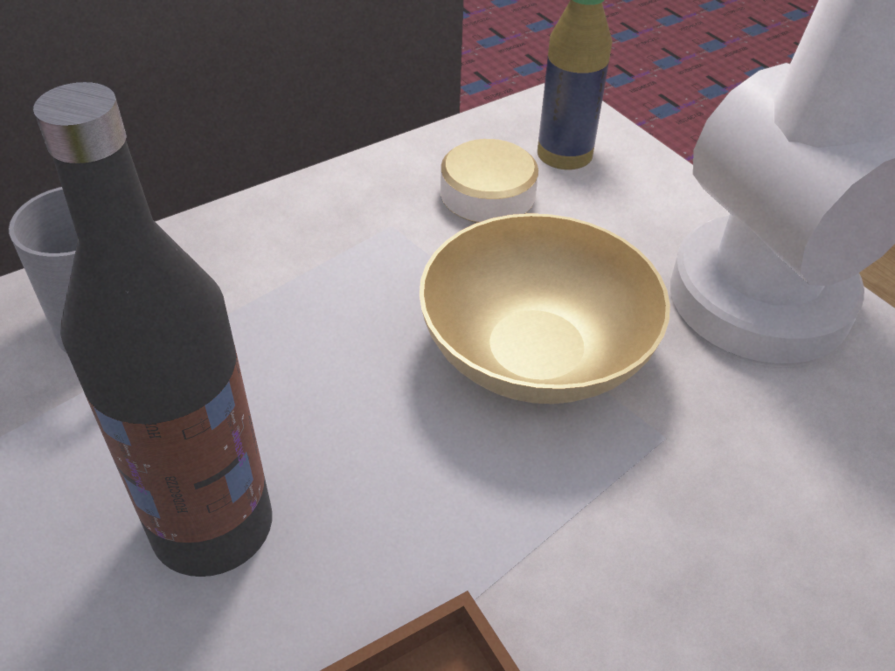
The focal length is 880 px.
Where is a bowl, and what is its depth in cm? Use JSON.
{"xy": [544, 307], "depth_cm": 68.8}
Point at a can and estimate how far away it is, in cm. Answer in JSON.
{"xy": [488, 180], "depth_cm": 74.9}
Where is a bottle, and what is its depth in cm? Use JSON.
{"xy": [153, 350], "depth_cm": 39.4}
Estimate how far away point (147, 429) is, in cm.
42.5
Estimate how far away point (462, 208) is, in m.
0.755
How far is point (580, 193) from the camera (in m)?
0.796
